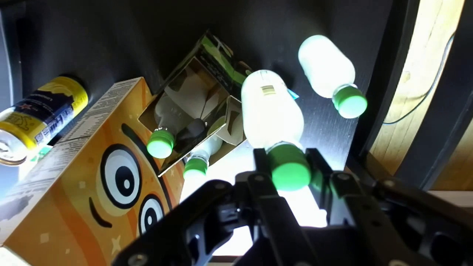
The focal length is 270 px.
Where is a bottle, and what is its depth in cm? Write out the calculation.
Pixel: (327, 67)
Edges: (317, 93), (349, 61)
Size in pixels = √((349 − 317)² + (93 − 61)²) = 45 px
True size ≈ 4.6 cm
Depth = focal length × true size / size in pixels = 270 × 4.6 / 45 = 27.6 cm
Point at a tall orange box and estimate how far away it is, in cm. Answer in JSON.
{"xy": [92, 196], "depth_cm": 25.4}
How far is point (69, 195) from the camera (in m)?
0.229
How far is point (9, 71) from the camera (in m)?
0.372
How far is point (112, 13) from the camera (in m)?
0.361
